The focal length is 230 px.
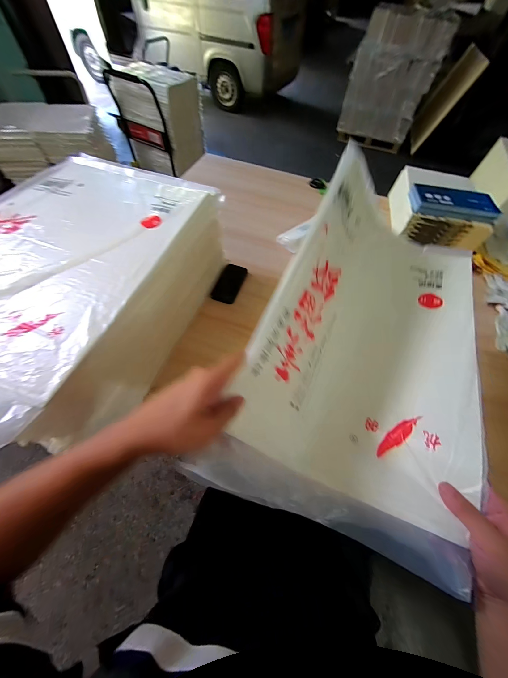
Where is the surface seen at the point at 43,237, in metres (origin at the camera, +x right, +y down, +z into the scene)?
(-0.393, -0.189, 0.436)

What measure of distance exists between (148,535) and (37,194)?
4.215ft

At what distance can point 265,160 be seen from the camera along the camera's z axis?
2.02 metres

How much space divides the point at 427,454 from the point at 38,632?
1558mm

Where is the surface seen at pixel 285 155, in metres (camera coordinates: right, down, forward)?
(0.278, -1.593, 2.028)

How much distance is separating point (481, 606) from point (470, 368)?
0.919 feet

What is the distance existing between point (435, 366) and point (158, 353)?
528 millimetres

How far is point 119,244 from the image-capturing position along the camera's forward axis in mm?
444

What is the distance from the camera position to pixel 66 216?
0.47m

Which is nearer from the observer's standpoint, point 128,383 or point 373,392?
point 373,392

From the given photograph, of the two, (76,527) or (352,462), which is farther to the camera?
(76,527)

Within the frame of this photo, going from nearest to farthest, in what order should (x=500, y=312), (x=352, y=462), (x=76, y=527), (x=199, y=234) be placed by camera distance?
(x=352, y=462), (x=199, y=234), (x=500, y=312), (x=76, y=527)

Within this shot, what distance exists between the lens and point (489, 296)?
0.75 meters

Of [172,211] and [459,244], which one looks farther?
[459,244]

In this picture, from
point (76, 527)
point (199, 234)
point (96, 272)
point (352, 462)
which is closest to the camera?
point (352, 462)

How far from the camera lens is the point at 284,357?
1.021 ft

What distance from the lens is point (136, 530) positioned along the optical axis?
1030mm

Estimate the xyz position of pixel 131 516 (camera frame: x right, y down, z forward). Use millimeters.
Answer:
(-558, 803, 1060)

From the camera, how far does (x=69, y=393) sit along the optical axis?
0.35m

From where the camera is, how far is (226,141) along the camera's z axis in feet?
6.67

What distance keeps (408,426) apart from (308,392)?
0.14 m

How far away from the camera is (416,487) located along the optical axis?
0.30m

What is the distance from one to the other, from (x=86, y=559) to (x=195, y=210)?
55.05 inches
